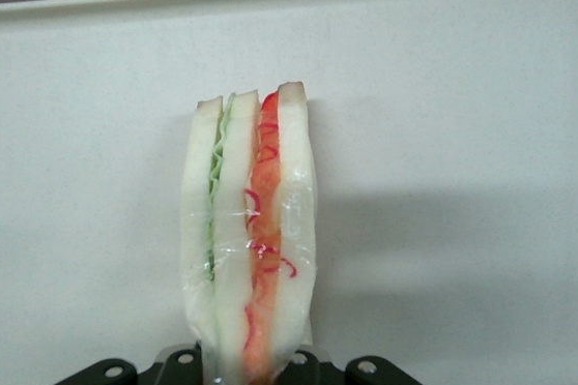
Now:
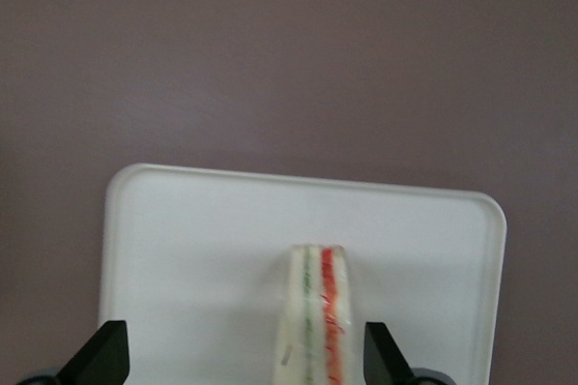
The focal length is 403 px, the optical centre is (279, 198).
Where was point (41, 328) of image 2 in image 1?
out of view
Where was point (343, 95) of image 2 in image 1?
out of view
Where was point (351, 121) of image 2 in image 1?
out of view
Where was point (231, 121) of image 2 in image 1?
out of view
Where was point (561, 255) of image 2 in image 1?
out of view
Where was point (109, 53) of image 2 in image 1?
out of view
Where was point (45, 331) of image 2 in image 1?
out of view
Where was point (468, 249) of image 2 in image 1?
[562, 86]
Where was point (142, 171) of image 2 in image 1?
out of view
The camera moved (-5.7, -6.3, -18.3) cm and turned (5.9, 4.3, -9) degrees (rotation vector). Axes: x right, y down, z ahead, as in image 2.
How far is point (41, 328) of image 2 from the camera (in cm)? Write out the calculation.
Same point in image 1: out of view, so can't triangulate
Depth by eye ≈ 38.1 cm
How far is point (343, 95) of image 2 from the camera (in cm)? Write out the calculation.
Same point in image 1: out of view, so can't triangulate
Depth by eye ≈ 38.2 cm
